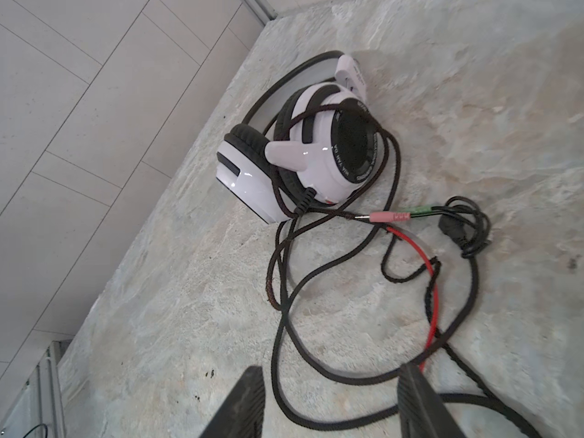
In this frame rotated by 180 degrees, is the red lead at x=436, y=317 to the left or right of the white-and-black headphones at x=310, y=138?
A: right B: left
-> B
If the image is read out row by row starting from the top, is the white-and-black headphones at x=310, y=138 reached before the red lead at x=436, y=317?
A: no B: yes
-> B
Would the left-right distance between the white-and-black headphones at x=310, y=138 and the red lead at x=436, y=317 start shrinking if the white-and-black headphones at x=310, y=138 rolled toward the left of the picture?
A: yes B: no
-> B
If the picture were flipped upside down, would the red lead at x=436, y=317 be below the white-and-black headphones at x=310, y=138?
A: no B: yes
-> A
